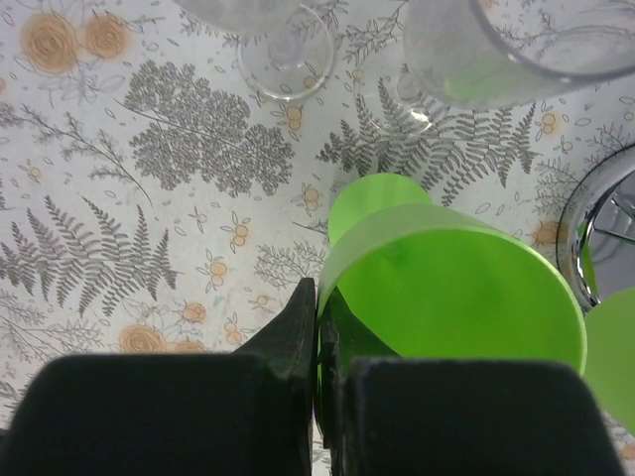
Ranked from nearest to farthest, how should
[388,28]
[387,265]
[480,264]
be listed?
[480,264] < [387,265] < [388,28]

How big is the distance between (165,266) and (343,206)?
0.508 ft

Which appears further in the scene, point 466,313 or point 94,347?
point 94,347

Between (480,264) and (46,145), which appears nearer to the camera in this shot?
(480,264)

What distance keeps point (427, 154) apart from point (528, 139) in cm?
7.4

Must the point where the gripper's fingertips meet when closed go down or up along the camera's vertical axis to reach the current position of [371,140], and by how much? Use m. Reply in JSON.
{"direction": "up", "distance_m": 0.093}

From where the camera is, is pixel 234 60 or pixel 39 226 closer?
pixel 234 60

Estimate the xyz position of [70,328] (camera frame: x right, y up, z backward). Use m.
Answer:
(-0.212, -0.073, -0.326)

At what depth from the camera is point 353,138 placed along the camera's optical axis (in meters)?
0.28

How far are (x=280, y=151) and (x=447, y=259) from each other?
0.16 metres

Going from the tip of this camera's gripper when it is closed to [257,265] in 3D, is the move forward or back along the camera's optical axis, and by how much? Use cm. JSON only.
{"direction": "forward", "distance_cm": 15.8}

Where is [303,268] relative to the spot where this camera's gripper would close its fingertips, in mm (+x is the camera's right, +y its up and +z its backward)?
(-13, -2, -158)

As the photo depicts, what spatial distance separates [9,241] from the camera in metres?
0.31

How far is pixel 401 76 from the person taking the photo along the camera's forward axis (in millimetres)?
272

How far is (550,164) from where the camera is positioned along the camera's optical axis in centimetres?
28.3

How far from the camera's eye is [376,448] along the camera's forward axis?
0.03 m

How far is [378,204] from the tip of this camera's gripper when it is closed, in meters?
0.12

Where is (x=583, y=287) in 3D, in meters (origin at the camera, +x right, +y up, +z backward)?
(0.198, -0.034, -0.290)

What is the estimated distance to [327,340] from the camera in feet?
0.29

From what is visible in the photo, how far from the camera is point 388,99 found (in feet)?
0.90

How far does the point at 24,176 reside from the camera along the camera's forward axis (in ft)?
0.97

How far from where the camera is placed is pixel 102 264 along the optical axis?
311 millimetres

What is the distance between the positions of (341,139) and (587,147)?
17.9 centimetres

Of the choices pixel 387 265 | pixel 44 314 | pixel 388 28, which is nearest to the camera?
pixel 387 265

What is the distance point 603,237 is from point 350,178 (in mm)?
191

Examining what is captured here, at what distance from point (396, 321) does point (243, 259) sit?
0.17 meters

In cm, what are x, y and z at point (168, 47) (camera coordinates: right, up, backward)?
(-10.8, 13.8, -27.1)
